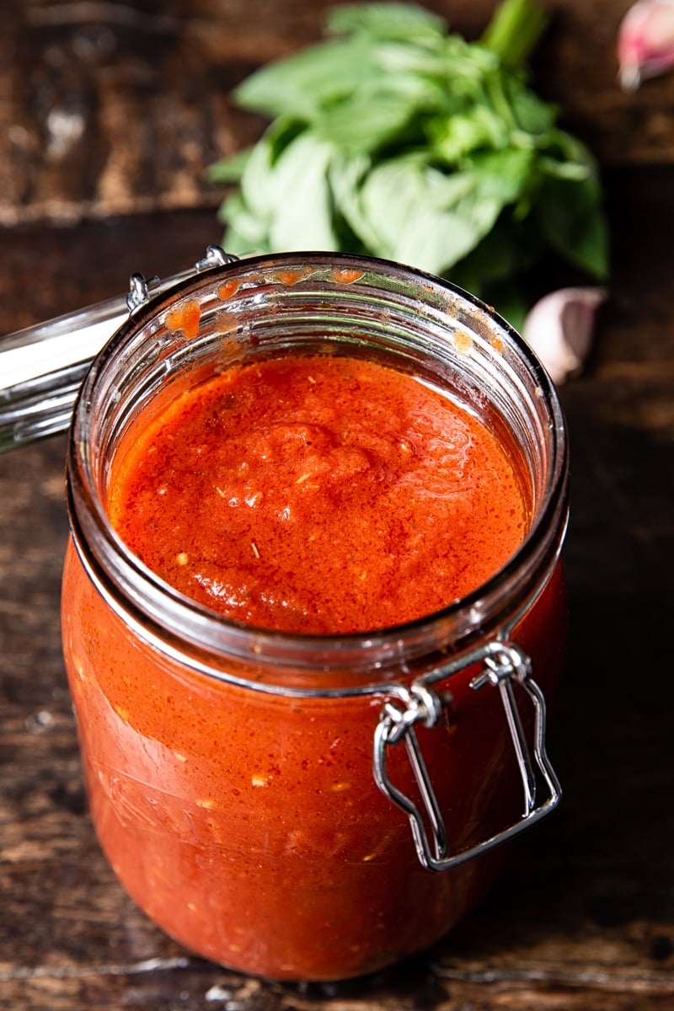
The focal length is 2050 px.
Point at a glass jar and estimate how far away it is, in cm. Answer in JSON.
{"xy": [310, 724], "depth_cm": 41.4}
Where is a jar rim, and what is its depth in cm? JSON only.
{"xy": [285, 644], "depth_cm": 39.4}
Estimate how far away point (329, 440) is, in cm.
45.3
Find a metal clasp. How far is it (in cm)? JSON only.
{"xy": [430, 714], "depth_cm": 39.8}
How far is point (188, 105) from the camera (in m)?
0.670
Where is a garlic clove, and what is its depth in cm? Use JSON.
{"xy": [564, 329], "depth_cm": 60.0}
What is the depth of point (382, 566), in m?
0.432
